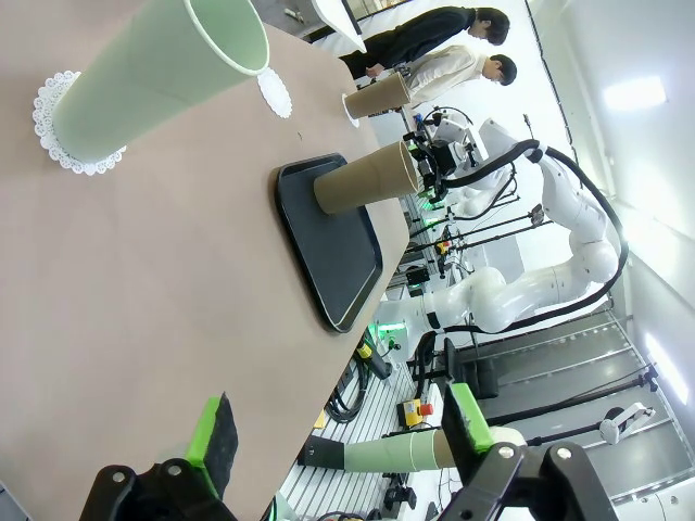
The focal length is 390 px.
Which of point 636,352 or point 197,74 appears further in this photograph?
point 636,352

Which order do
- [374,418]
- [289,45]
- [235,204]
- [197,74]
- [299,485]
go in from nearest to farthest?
[197,74], [235,204], [299,485], [289,45], [374,418]

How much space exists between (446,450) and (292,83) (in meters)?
0.799

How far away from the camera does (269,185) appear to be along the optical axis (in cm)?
54.2

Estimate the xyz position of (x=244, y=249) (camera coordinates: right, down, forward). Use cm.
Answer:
(-10.9, -2.3, 43.8)

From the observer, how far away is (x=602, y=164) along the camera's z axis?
3.565m

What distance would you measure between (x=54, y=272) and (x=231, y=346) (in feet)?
0.622

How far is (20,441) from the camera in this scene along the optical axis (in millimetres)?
153

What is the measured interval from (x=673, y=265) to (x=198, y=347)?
4.101 metres

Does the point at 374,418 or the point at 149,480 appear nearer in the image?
the point at 149,480

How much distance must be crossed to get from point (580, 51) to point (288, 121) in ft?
13.432

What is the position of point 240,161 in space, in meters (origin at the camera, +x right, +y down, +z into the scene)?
(-0.130, -0.140, 0.488)

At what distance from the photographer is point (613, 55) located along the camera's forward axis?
2652 mm

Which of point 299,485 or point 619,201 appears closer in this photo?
point 299,485

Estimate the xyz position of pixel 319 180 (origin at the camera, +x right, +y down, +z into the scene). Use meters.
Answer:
(-0.036, -0.150, 0.655)

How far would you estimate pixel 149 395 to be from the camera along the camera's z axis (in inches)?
10.17

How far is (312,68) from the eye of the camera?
3.104ft

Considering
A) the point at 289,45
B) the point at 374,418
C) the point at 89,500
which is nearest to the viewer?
the point at 89,500

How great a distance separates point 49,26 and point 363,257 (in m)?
0.707

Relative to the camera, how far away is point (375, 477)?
2.851 feet

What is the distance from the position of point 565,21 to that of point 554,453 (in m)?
4.685

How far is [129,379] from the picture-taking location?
0.247 meters

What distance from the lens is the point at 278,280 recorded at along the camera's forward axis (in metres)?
0.489
